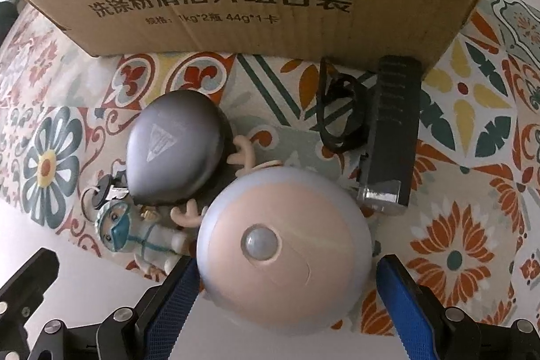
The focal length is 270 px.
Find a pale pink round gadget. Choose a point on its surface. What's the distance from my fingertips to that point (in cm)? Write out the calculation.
Where the fingertips would meet: at (290, 262), depth ≈ 12.9 cm
Pale pink round gadget: at (285, 249), depth ≈ 9.1 cm
Ahead = object depth - fingertip depth = 9.1 - 12.9 = -3.8 cm
Right of the fingertips ≈ -0.2 cm
Down from the fingertips ≈ -1.6 cm
Straight-line distance = √(ahead² + right² + down²) = √((-3.8)² + (-0.2)² + (-1.6)²) = 4.1 cm
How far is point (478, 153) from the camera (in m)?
0.124
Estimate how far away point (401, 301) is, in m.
0.087
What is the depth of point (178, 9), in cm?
10.2
